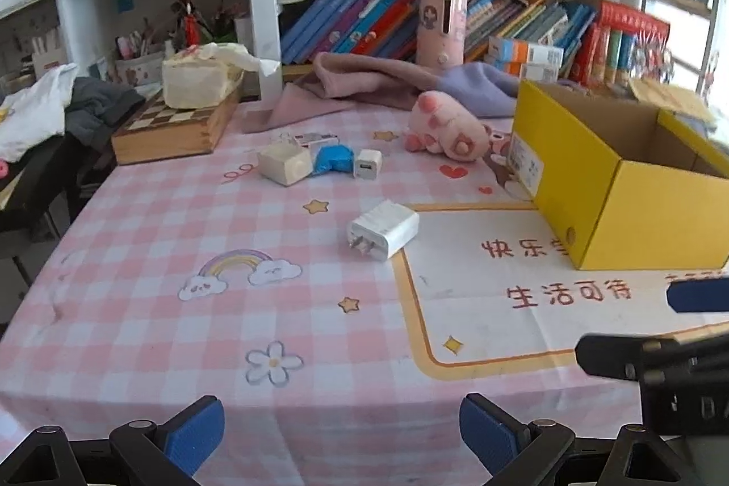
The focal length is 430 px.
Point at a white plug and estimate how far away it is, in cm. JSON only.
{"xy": [387, 227], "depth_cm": 35.3}
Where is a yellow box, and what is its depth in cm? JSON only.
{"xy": [633, 192], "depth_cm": 28.9}
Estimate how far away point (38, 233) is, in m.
0.91
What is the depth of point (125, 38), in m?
0.68
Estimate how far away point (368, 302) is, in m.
0.33
